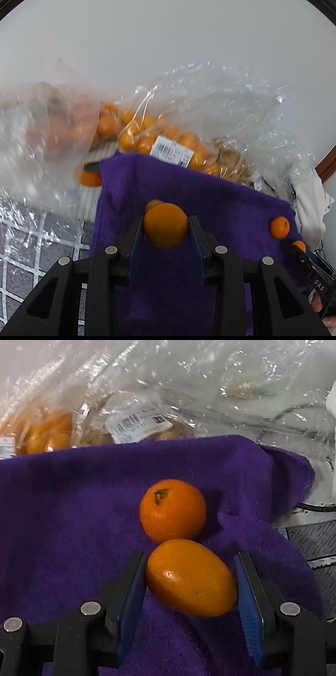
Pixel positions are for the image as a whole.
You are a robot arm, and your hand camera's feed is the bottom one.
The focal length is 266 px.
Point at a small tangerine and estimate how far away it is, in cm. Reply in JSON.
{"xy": [173, 515], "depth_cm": 15.3}
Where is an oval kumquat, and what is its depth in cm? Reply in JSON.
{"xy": [191, 578], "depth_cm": 10.0}
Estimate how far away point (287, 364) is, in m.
0.229
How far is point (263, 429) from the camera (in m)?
0.230
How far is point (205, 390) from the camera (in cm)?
24.1
